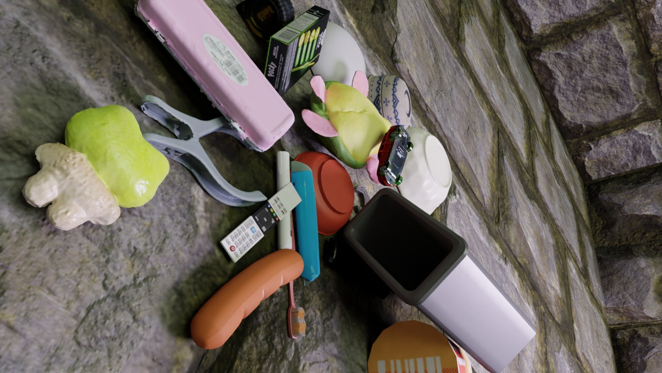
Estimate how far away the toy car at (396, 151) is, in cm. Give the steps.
Edge pixels: (402, 125), (383, 185)
Actual size across the view ≈ 8.8 cm
Apparent size = √((402 − 383)² + (185 − 125)²) = 63 px
Focal length ≈ 470 px
Distance from the camera = focal length × actual size ÷ apparent size = 470 × 8.8 ÷ 63 = 65.7 cm
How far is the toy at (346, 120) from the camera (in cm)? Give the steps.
Edge pixels: (319, 75), (376, 183)
Actual size across the view ≈ 18.2 cm
Apparent size = √((376 − 319)² + (183 − 75)²) = 122 px
Distance from the camera = focal length × actual size ÷ apparent size = 470 × 18.2 ÷ 122 = 70.1 cm
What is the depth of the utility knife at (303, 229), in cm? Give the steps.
Edge pixels: (301, 161), (311, 281)
Actual size across the view ≈ 15.1 cm
Apparent size = √((311 − 301)² + (281 − 161)²) = 120 px
Distance from the camera = focal length × actual size ÷ apparent size = 470 × 15.1 ÷ 120 = 59.1 cm
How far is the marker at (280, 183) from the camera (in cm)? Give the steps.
Edge pixels: (283, 151), (285, 248)
Actual size across the view ≈ 12.1 cm
Apparent size = √((285 − 283)² + (248 − 151)²) = 97 px
Distance from the camera = focal length × actual size ÷ apparent size = 470 × 12.1 ÷ 97 = 58.6 cm
